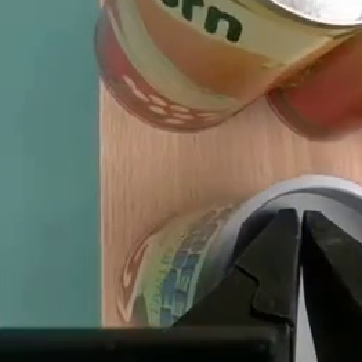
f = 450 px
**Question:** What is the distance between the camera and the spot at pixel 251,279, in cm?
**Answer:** Roughly 7.1 centimetres.

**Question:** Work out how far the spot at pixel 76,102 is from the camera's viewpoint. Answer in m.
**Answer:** Roughly 0.314 metres from the viewpoint.

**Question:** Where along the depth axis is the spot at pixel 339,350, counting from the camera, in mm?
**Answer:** Roughly 70 millimetres.

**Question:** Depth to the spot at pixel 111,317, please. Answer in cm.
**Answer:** Approximately 16.6 centimetres.

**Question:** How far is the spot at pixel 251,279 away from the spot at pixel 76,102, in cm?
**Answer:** approx 26.5 centimetres

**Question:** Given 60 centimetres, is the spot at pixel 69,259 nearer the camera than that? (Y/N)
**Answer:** Y

